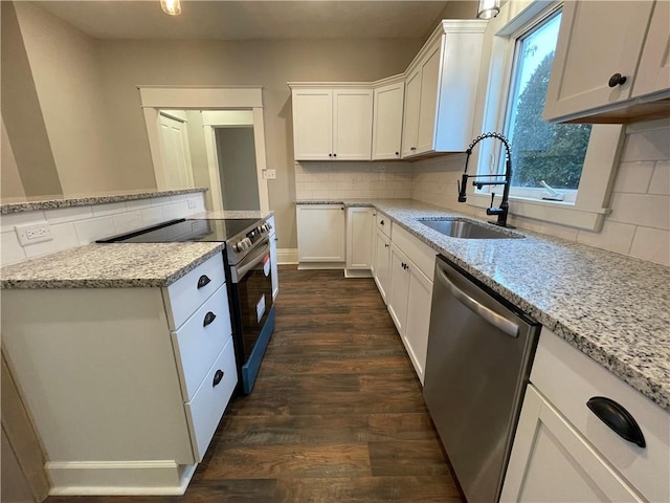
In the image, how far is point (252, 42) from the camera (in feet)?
10.7

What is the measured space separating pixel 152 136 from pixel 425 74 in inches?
130

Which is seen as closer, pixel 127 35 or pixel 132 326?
pixel 132 326

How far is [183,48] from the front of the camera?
325 centimetres

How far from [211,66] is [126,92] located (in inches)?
44.1

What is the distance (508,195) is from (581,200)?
50cm

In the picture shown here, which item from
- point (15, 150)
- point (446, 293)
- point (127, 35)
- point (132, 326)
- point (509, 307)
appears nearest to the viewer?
point (509, 307)

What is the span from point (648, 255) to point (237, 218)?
7.09ft

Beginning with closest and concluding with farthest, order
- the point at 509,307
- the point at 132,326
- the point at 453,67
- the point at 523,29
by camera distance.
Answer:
the point at 509,307 < the point at 132,326 < the point at 523,29 < the point at 453,67

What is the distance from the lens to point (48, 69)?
278 centimetres

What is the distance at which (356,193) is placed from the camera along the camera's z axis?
3705 mm

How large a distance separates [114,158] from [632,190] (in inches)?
188

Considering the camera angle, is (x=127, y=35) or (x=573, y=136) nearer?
(x=573, y=136)

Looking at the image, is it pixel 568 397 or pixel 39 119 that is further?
pixel 39 119

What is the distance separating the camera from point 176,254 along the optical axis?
1080 millimetres

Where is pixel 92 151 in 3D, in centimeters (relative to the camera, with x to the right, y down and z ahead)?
(-291, -120, 328)

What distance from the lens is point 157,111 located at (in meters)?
3.42

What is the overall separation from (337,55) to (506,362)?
12.2ft

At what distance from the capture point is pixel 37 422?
100 cm

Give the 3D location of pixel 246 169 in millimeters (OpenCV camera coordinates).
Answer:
(-1830, -1700, 5637)

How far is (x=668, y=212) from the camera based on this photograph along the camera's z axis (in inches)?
36.1

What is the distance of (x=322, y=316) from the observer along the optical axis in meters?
2.38

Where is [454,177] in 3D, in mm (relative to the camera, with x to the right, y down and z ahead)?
(1078, -664, 2451)
